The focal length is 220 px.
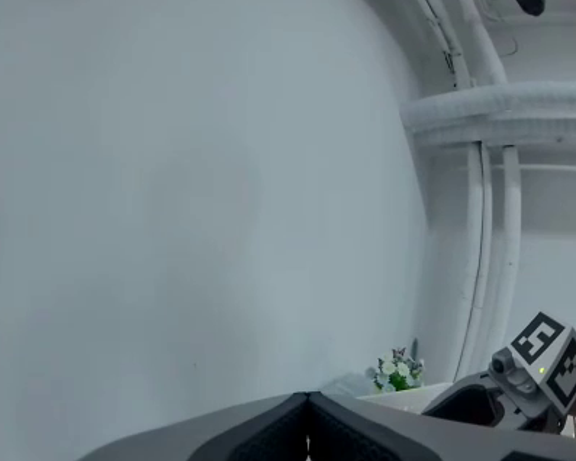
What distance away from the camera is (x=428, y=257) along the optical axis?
1257 millimetres

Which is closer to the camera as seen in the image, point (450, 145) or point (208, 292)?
point (208, 292)

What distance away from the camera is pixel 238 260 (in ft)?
1.523

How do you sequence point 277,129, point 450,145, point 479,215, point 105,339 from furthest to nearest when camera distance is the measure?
1. point 450,145
2. point 479,215
3. point 277,129
4. point 105,339

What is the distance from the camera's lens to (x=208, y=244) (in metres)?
0.426

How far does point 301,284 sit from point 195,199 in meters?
0.336

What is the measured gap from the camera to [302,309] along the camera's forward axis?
57.1cm

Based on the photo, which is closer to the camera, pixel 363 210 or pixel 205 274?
pixel 205 274

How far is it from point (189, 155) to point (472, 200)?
1.282 meters

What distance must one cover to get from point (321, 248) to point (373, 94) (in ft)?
2.460

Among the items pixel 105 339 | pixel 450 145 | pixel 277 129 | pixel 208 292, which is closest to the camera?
pixel 105 339

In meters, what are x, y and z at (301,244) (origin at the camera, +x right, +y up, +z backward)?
(0.034, -0.036, -0.581)

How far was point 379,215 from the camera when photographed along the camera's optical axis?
33.69 inches

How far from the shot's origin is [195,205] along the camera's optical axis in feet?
1.365

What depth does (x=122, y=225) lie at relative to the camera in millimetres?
331

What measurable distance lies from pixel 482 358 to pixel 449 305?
16.24 inches

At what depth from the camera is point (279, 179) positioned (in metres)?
0.547

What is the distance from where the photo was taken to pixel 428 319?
1.157 m

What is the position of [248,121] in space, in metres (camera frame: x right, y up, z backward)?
(-0.089, 0.253, -0.501)

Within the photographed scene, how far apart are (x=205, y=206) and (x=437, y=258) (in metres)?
1.372

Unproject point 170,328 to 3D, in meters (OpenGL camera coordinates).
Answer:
(-0.226, -0.175, -0.359)

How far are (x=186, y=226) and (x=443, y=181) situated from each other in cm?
153.6

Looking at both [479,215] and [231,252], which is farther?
[479,215]
